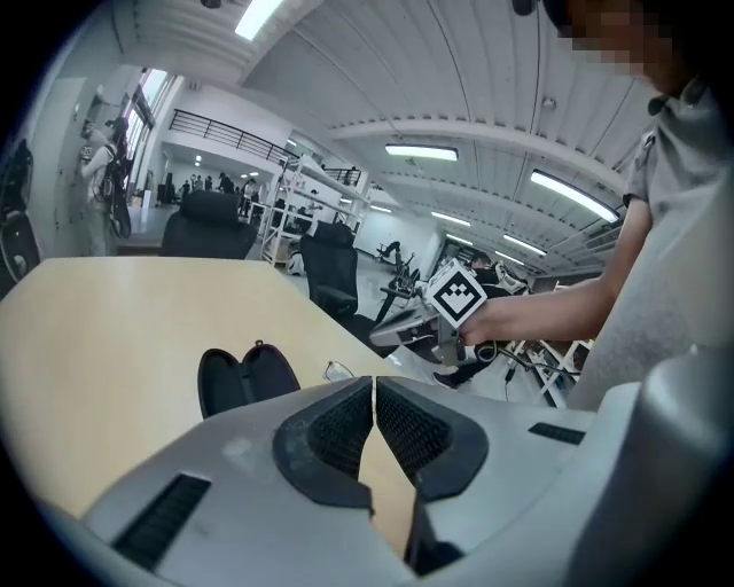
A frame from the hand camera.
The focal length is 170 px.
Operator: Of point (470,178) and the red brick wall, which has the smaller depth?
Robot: This image doesn't seem to have a red brick wall in it.
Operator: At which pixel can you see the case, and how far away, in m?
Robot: (248,376), 0.23 m
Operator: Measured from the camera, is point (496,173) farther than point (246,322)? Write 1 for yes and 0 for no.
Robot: 1
